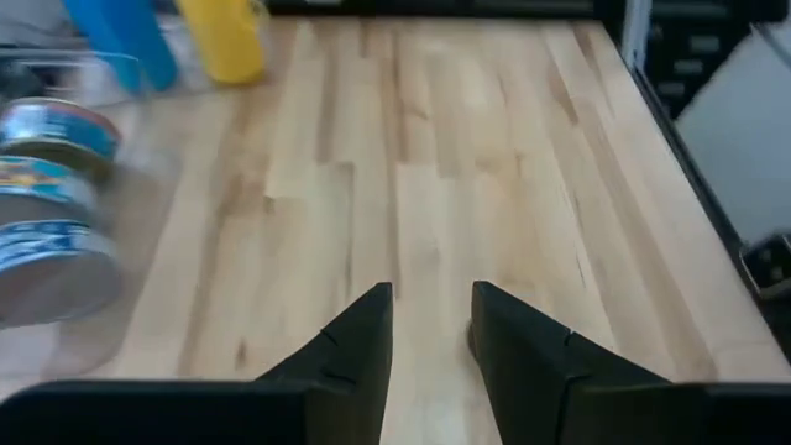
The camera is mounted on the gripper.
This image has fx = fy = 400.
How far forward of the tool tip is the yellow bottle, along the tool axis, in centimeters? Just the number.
37.0
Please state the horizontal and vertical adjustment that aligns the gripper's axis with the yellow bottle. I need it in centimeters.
left by 19.6 / up by 11.7
